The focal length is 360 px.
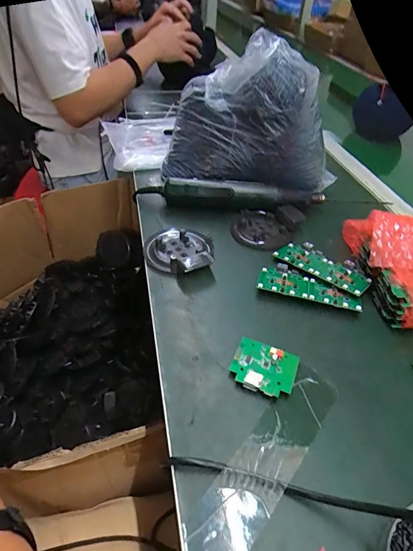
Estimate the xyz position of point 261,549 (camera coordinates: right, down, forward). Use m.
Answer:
(0.037, 0.185, 0.244)

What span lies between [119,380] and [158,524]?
1.381 feet

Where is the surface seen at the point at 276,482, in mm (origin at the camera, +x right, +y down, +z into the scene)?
(53, 156, 271)

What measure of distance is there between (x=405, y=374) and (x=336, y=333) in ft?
0.246

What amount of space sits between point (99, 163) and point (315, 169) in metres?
0.674

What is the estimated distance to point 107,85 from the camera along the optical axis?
0.845m

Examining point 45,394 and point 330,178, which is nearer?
point 330,178

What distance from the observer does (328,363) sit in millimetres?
369

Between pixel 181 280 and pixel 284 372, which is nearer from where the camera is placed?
pixel 284 372

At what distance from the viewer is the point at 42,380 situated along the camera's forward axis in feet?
2.537

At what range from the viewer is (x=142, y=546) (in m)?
0.397

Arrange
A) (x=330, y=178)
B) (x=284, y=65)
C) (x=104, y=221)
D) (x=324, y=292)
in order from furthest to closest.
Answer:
(x=104, y=221) > (x=330, y=178) > (x=284, y=65) > (x=324, y=292)

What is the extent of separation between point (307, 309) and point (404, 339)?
0.104 meters

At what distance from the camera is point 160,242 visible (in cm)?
48.3

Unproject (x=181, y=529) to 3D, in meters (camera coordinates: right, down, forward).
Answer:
(-0.018, 0.178, 0.252)

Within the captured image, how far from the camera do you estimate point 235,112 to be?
542 mm

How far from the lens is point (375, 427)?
0.320m

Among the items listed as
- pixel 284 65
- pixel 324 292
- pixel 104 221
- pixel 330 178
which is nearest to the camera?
pixel 324 292

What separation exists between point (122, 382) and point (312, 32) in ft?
6.104

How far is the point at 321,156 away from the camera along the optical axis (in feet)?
1.927

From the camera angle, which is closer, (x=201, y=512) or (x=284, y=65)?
(x=201, y=512)

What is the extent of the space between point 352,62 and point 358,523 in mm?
1781

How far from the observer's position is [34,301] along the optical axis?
32.14 inches
